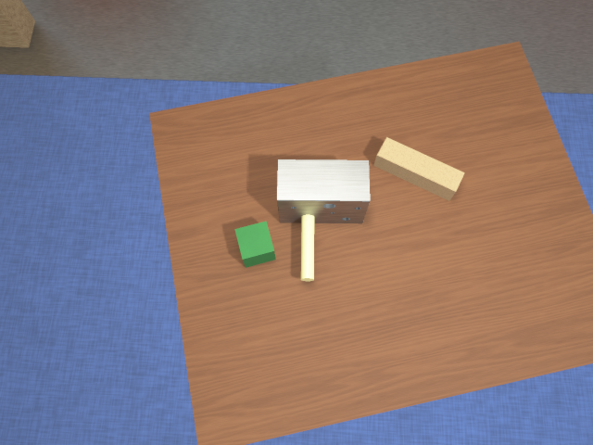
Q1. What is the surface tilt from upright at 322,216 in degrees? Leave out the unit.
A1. 0

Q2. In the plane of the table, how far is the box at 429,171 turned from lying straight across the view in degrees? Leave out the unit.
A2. 28

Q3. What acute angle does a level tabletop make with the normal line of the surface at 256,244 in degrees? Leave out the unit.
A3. 90

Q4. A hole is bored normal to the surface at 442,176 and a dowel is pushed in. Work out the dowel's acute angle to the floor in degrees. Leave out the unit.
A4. 90

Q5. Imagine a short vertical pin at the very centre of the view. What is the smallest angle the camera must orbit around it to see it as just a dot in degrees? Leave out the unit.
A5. 19

